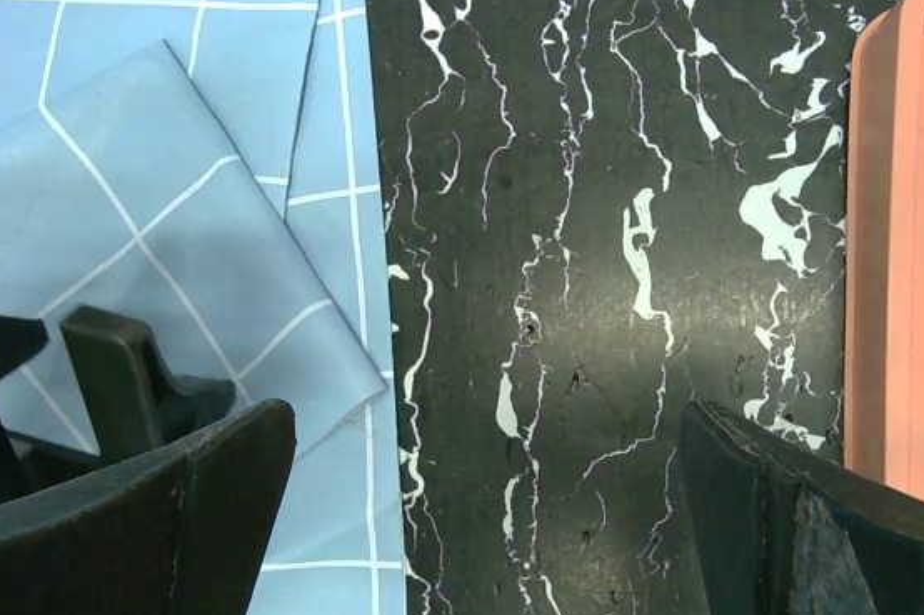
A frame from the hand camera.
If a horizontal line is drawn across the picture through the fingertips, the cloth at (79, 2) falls above it.
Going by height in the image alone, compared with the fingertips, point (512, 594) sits lower.
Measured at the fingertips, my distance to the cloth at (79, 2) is 13.1 inches.
